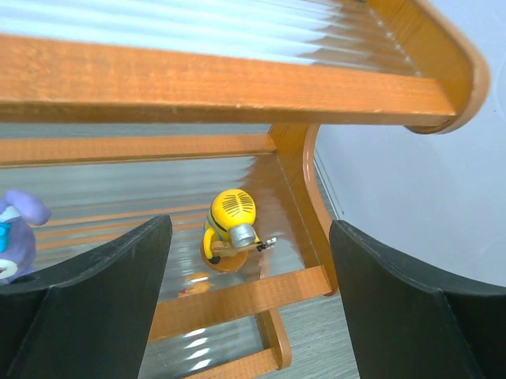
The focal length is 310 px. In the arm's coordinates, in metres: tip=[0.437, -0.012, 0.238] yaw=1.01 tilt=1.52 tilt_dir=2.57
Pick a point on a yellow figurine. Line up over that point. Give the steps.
Yellow figurine: at (231, 229)
Going straight down, the gripper lands at: (226, 261)
Gap right in the image ≈ -0.004 m
Gap up in the image ≈ 0.010 m
Image right, in the arm's axes = (cos(yaw), sin(yaw)) = (cos(1.01), sin(1.01)) = (0.532, 0.847)
Image up, in the arm's axes = (-sin(yaw), cos(yaw)) = (-0.847, 0.532)
Move = gap right × image right + gap up × image up = -0.004 × (0.532, 0.847) + 0.010 × (-0.847, 0.532) = (-0.011, 0.002) m
Target = tip + move = (0.437, -0.012) + (-0.011, 0.002) = (0.426, -0.010) m
Length of the move = √((-0.011)² + 0.002²) = 0.011 m
Lined up before moving (within 0.02 m)? 0.011 < 0.02, so yes
